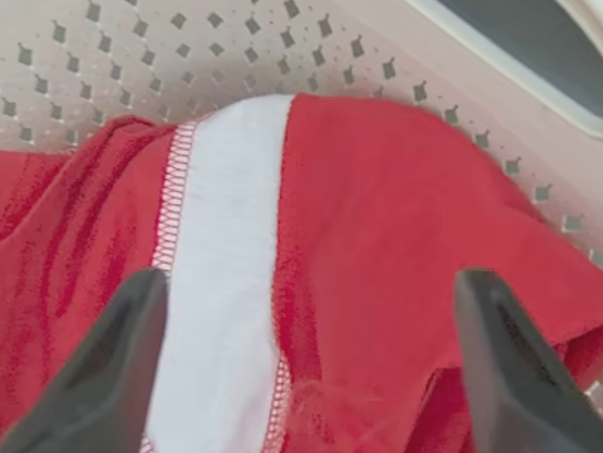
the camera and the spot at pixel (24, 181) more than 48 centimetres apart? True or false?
False
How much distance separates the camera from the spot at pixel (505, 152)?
About 20.2 centimetres
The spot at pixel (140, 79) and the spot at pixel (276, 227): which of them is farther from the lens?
The spot at pixel (140, 79)
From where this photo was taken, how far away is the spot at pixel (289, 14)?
About 21.9 centimetres
